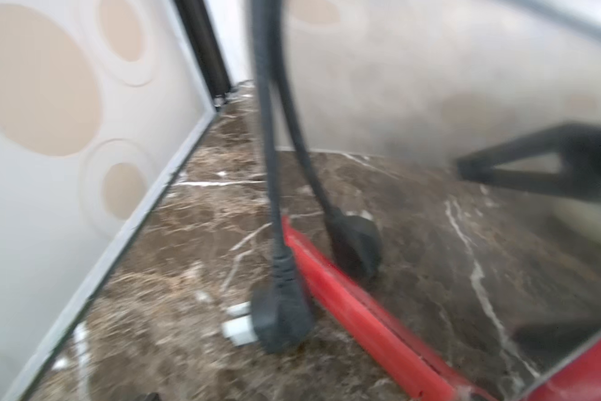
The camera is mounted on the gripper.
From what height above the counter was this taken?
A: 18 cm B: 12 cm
A

